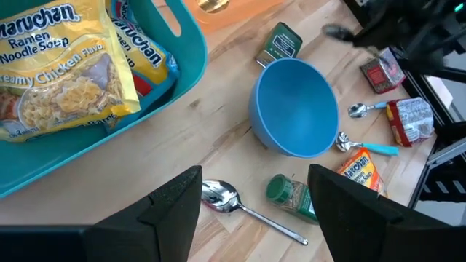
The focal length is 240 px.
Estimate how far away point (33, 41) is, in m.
0.217
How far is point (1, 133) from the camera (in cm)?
23.6
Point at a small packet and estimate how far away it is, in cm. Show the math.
Location: (410, 113)
Edge pixels: (405, 99), (419, 142)
Size in the image = √((419 − 405)² + (142 − 99)²) = 45 px
Actual size ≈ 9.9 cm
Depth = focal length × actual size / size in the image = 240 × 9.9 / 45 = 52.8 cm
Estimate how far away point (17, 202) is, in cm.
24.2
